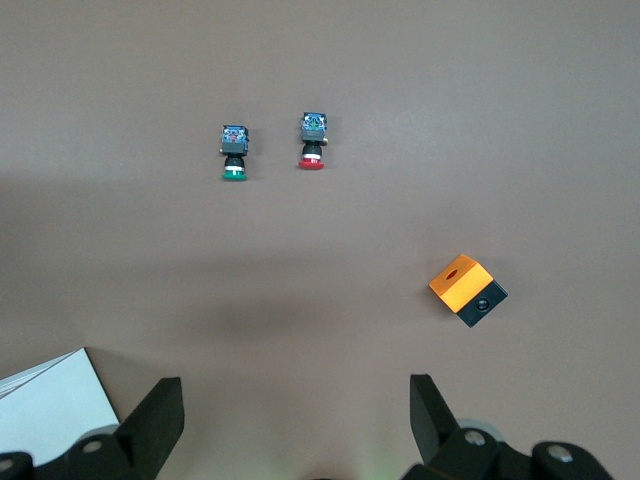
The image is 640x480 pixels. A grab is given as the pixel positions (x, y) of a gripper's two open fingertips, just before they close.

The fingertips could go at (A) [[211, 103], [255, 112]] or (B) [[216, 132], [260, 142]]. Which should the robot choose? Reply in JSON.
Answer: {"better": "B", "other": "misses"}

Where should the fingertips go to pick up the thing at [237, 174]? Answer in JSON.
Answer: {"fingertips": [[219, 152], [255, 154]]}

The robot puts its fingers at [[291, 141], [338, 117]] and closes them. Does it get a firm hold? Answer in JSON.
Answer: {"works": true}

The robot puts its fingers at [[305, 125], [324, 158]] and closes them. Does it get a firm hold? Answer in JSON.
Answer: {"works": false, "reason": "too_narrow"}

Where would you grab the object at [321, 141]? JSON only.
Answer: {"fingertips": [[296, 140], [333, 142]]}

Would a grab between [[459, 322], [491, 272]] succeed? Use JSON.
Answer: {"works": true}

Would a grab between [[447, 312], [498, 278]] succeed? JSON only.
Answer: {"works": true}

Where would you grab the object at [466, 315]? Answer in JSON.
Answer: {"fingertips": [[453, 317], [482, 263]]}

